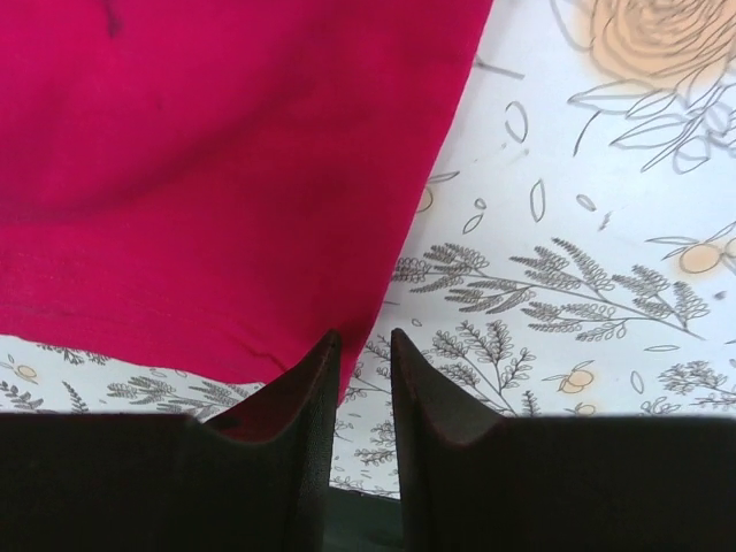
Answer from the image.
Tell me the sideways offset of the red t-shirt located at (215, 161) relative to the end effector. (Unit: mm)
Roughly 41 mm to the left for the red t-shirt.
